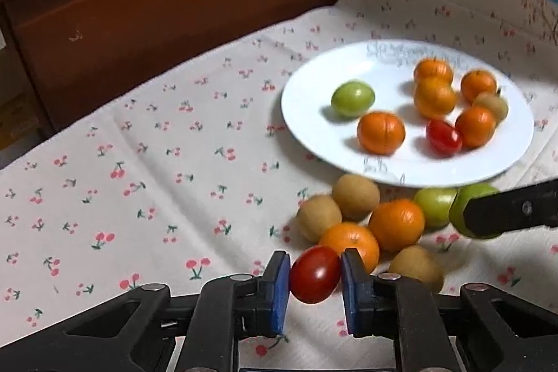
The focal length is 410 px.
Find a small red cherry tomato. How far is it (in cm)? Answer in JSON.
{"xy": [314, 274], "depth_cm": 14.2}
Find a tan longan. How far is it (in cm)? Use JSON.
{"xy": [493, 104], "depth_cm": 28.6}
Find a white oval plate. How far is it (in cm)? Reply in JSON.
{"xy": [313, 92], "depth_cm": 33.4}
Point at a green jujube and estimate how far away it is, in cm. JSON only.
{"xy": [435, 207], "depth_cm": 22.6}
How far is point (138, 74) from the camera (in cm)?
40.8
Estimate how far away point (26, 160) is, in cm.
29.4
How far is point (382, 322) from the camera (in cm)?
10.1
